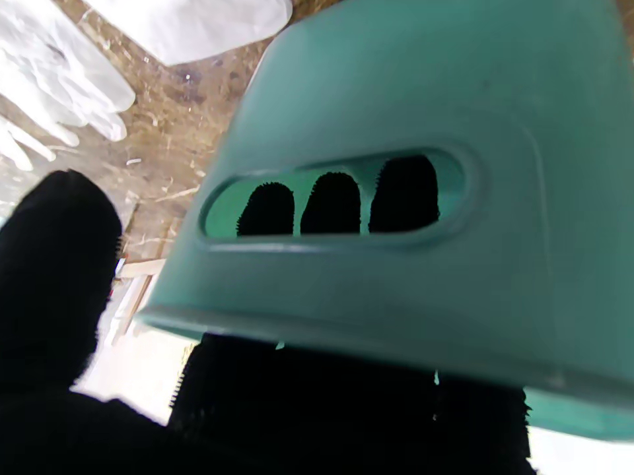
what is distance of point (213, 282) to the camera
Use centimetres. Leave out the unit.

9.0

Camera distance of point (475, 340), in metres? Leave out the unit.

0.065

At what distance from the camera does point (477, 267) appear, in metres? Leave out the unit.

0.071

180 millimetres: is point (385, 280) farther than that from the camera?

no

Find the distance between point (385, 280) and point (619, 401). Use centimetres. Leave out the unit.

4.3

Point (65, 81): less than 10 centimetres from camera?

no

